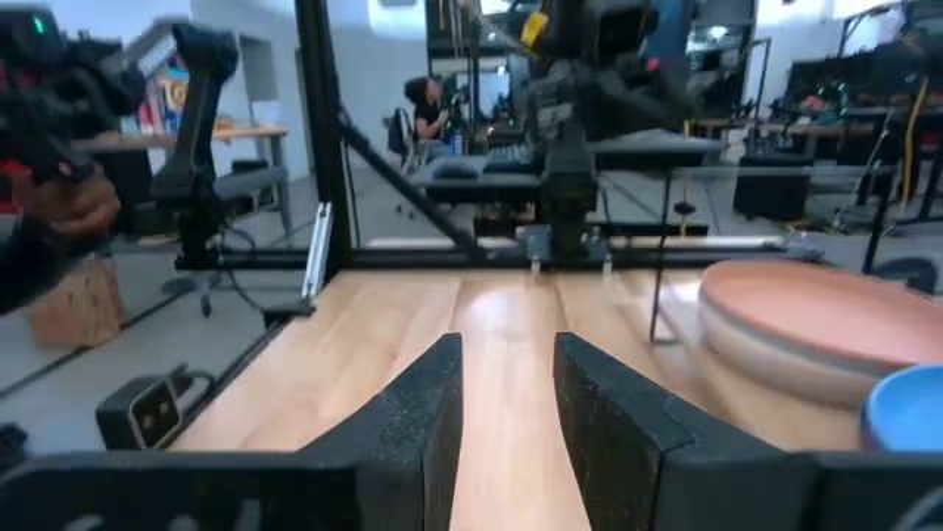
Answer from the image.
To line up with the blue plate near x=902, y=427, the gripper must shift right.
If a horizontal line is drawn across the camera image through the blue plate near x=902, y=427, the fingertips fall above it.
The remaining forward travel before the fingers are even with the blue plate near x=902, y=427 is 11 centimeters.
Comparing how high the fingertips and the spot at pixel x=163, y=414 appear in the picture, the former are higher.
